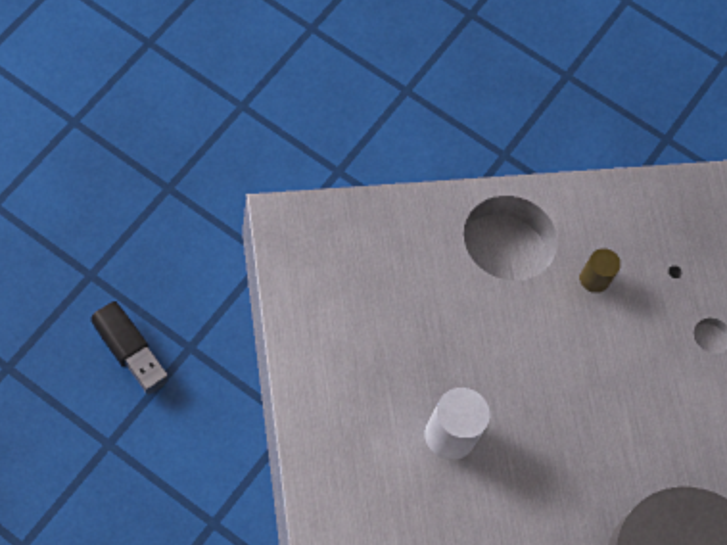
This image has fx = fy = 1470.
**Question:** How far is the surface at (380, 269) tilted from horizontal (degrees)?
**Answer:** 0 deg.

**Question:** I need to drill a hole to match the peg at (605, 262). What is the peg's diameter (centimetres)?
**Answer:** 1.0 cm.

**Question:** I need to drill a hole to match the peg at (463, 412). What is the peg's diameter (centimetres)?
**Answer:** 1.5 cm.

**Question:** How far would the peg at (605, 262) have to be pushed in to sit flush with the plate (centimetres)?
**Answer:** 1.2 cm.

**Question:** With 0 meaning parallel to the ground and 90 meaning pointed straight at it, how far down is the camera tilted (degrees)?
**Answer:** 64 deg.

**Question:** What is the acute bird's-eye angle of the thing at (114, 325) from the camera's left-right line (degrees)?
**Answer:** 53 deg.

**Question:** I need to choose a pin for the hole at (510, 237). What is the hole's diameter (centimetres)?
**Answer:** 3.0 cm.

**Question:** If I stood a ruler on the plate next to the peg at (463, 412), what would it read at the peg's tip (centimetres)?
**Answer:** 2.1 cm.

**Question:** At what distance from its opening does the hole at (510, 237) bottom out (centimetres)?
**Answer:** 1.3 cm.

